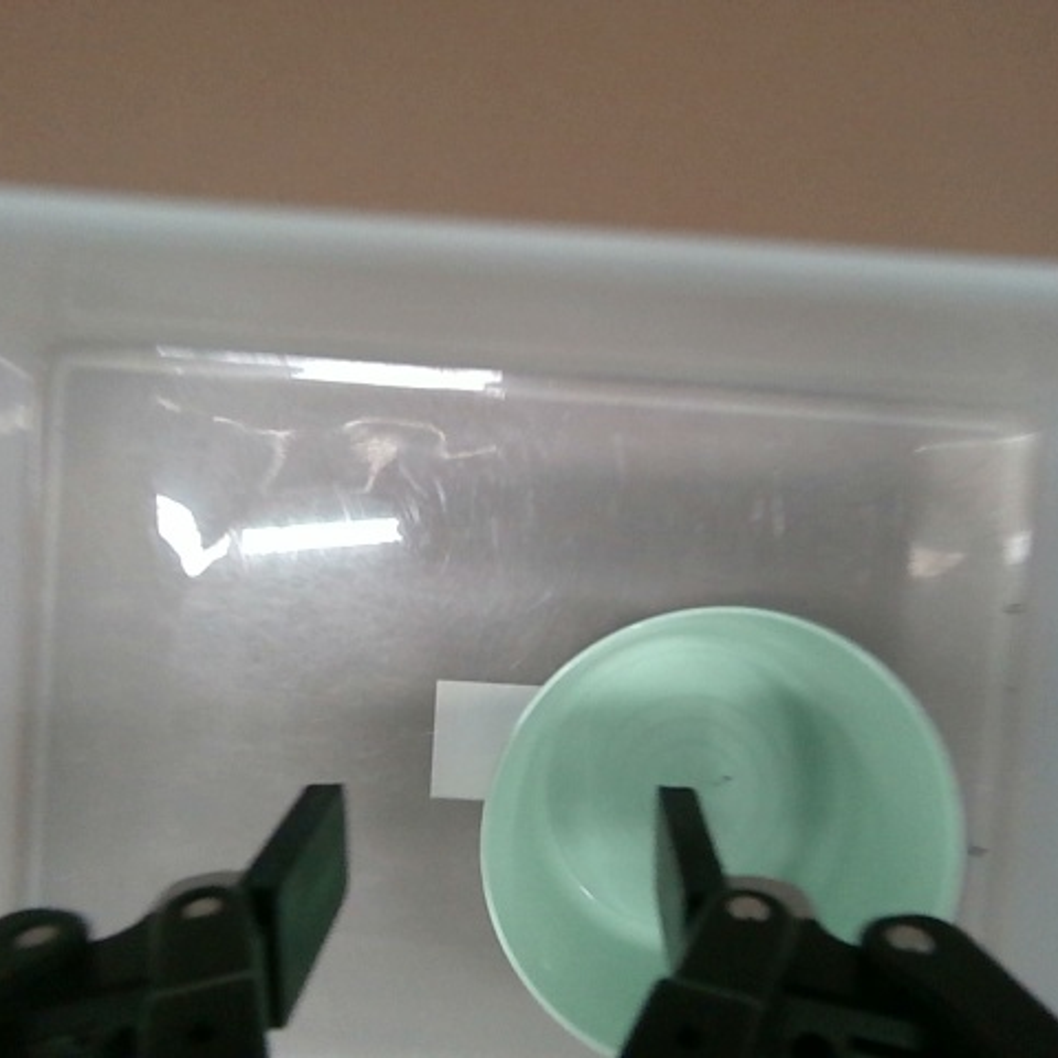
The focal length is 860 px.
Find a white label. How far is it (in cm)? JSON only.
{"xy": [479, 737], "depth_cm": 25.6}
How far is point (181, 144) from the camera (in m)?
0.250
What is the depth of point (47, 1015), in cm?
10.1
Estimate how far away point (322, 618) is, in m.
0.254
